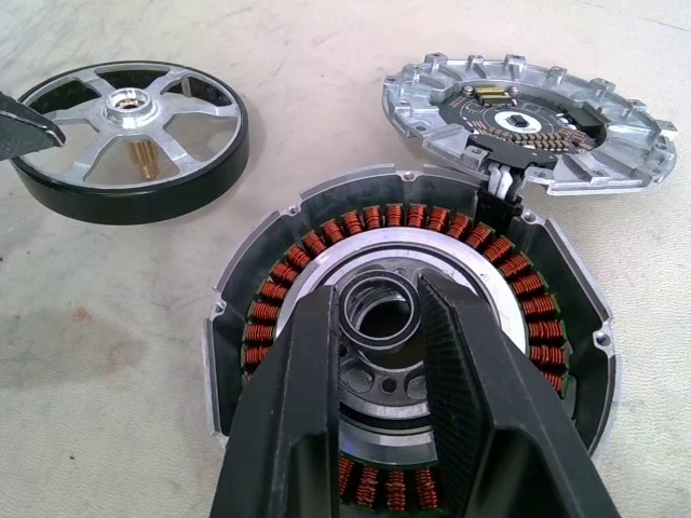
How far off is the spoked rotor seen at 130,136 from whoever took this picture? Round it. Don't use digits. Answer: Fifteen centimetres
What depth would a depth sensor at the camera report for the motor housing seen at 323,242? Round it. Don't use digits. Answer: Thirteen centimetres
Which is closest to the camera between the lid seen at 528,118 and point 501,154? Answer: Point 501,154
Estimate the camera's range to point 507,232. Round it. Don't use digits. Answer: Twelve centimetres
